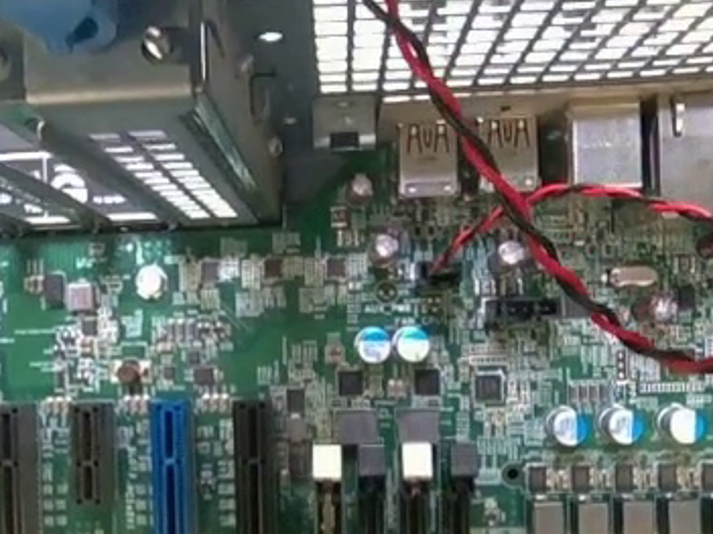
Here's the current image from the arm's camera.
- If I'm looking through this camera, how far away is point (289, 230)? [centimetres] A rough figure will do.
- Roughly 20 centimetres.
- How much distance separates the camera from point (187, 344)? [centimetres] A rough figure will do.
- Roughly 20 centimetres.
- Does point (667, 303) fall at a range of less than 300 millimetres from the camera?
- Yes.
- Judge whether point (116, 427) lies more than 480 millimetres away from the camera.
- No.
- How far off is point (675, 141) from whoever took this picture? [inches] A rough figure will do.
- Roughly 7 inches.
